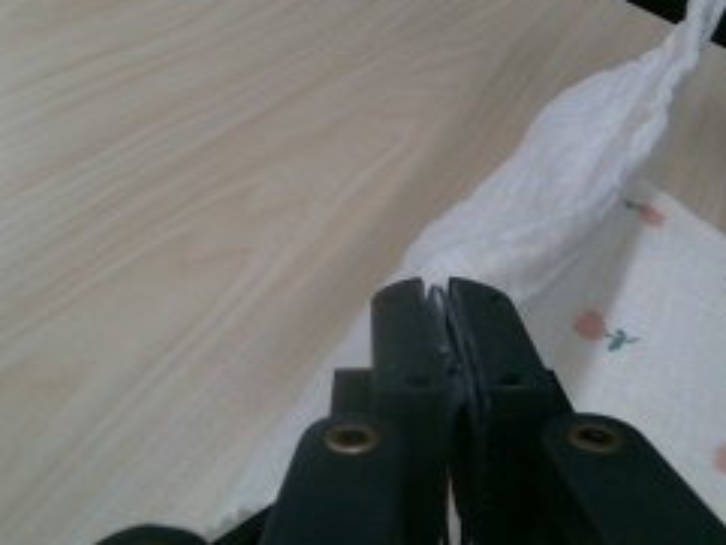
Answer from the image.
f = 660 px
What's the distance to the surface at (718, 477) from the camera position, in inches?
~9 inches
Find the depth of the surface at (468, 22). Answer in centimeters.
~44 centimeters
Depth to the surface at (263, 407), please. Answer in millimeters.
~213 millimeters
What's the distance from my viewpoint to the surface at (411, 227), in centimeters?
~29 centimeters
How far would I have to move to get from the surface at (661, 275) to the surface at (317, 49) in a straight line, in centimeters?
~22 centimeters
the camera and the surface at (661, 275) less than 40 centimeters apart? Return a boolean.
True
